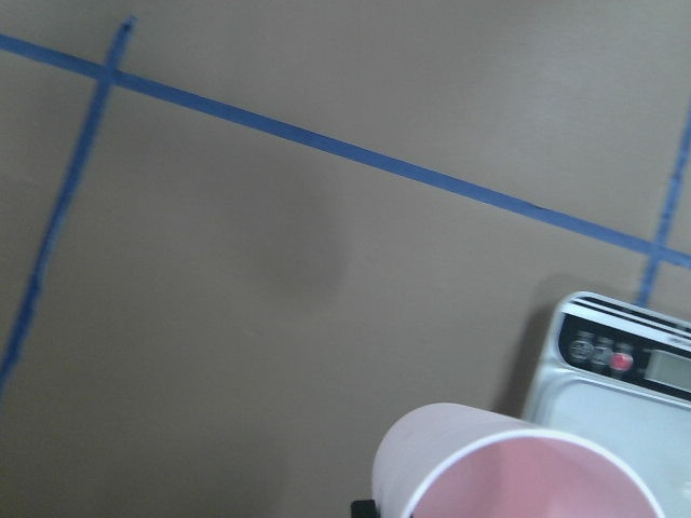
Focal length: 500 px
- the surface at (390, 194) to the surface at (130, 307) dist (cm): 18.4
- the surface at (255, 55) z distance from camera (cm): 33.0
- the surface at (70, 487) camera range (cm): 31.6
- camera depth of the surface at (107, 144) (cm): 32.2
- camera depth of the surface at (311, 233) (cm): 33.1
- the surface at (130, 307) depth value (cm): 32.1
- the surface at (390, 194) depth value (cm): 33.5
